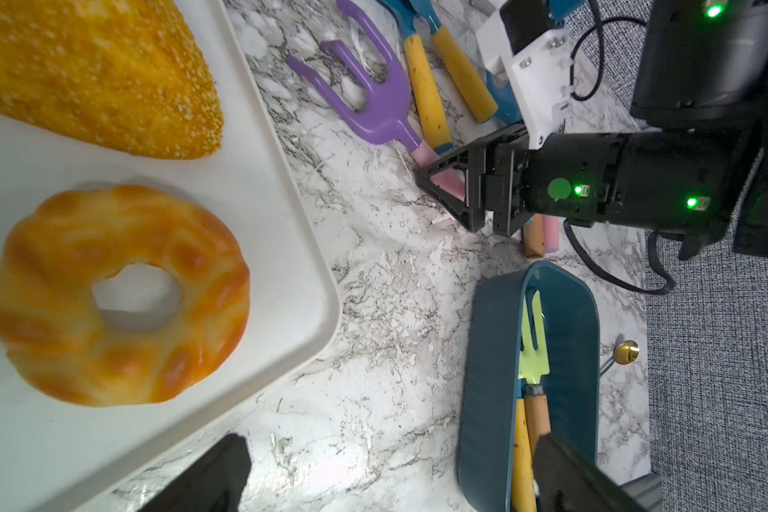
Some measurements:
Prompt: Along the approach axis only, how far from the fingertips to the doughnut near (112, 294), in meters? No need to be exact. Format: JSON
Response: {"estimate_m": 0.07}

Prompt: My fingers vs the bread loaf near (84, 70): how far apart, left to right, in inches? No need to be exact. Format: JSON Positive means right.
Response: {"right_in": -5}

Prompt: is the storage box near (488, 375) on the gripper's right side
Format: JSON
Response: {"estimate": true}

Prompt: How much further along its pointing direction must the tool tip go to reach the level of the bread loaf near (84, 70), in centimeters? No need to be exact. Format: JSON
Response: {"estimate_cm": 9}

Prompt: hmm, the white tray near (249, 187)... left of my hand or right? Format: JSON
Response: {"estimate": "left"}

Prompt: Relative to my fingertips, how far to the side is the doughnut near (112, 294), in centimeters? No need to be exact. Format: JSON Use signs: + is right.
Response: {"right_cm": -14}

